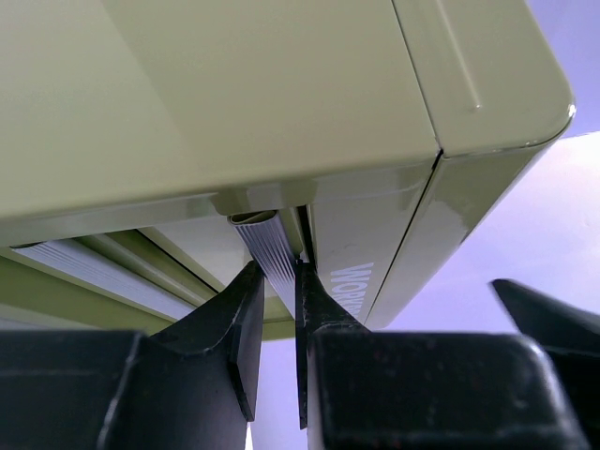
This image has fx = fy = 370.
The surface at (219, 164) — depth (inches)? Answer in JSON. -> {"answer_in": 3.4}
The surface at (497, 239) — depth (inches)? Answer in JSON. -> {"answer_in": 27.2}
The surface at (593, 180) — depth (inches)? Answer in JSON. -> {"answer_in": 27.1}
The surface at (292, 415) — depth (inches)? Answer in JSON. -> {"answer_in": 24.0}
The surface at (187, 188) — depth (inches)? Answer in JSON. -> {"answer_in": 3.4}
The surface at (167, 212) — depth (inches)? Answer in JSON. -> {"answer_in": 3.6}
